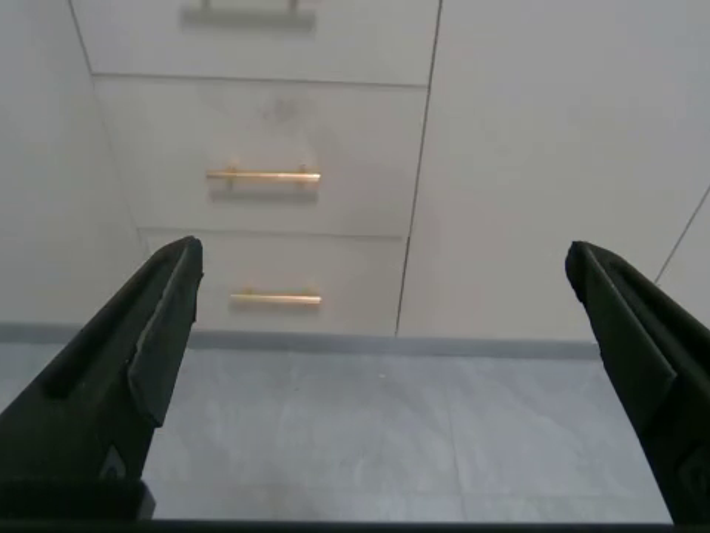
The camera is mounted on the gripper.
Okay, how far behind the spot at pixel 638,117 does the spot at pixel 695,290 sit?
22 cm

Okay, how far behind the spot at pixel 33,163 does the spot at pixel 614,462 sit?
17 cm

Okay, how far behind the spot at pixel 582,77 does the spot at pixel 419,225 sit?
15 cm

